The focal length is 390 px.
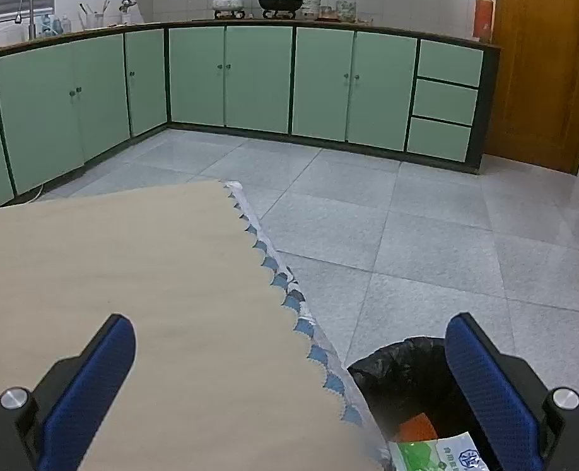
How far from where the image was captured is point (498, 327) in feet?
3.53

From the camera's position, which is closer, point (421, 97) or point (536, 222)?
point (536, 222)

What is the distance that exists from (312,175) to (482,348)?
6.506ft

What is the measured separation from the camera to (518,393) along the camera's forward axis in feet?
0.24

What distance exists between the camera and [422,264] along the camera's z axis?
4.485ft

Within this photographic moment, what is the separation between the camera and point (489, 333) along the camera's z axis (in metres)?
1.06

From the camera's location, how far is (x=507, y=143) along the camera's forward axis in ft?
8.14

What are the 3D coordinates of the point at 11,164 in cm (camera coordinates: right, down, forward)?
(-133.3, -31.9, 148.4)

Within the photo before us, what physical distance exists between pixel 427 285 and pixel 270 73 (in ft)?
5.43

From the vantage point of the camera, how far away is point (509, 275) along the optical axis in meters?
1.31

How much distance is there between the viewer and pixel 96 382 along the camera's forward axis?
8.6 centimetres

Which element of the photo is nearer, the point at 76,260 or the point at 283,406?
the point at 283,406

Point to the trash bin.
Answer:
(421, 437)

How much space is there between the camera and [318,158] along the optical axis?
2.28 m

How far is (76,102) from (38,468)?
2.18 m

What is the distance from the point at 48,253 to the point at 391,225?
1.38 meters

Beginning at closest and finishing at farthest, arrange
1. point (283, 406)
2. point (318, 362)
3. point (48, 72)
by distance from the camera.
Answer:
point (283, 406) < point (318, 362) < point (48, 72)

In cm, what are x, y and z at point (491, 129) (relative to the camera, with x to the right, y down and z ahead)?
(147.5, -75.8, 247.2)
